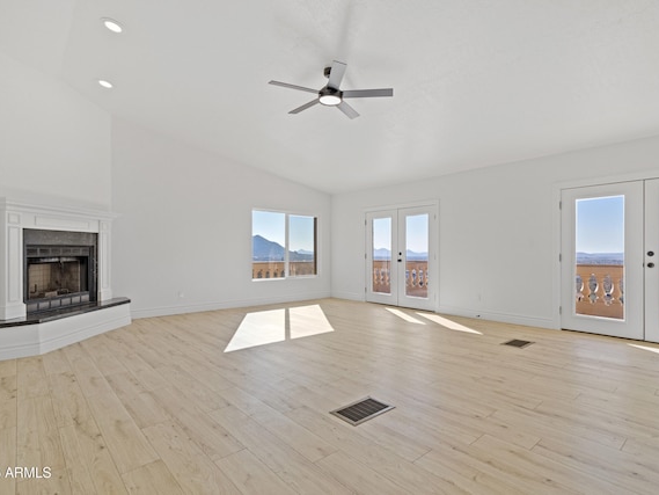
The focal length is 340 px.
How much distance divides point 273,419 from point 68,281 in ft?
14.1

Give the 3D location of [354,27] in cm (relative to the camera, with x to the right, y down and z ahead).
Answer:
(22, -191, 299)

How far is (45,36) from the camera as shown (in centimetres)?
383

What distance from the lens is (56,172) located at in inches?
187

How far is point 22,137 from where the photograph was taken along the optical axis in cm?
439

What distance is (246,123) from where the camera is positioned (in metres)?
5.19

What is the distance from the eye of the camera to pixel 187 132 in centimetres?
585

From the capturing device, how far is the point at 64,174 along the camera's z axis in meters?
4.85

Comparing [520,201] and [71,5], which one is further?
[520,201]

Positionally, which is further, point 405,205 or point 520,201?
point 405,205

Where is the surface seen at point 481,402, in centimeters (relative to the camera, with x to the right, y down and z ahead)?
(113, 116, 254)

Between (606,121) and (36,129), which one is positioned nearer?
(606,121)

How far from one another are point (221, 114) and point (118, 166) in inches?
79.6

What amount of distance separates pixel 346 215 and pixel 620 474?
22.2 feet

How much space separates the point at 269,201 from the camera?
24.3 ft

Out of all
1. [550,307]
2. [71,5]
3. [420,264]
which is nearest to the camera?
[71,5]

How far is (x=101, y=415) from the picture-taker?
2.42m

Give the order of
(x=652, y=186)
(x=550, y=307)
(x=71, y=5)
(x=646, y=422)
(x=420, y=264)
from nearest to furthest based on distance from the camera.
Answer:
(x=646, y=422), (x=71, y=5), (x=652, y=186), (x=550, y=307), (x=420, y=264)

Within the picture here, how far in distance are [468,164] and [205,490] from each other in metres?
5.51

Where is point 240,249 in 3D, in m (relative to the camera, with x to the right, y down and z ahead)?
(-1.79, 0.04, 6.98)

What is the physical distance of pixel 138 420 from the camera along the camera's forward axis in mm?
2337

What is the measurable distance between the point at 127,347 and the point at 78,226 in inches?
79.1

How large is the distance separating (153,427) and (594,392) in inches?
129
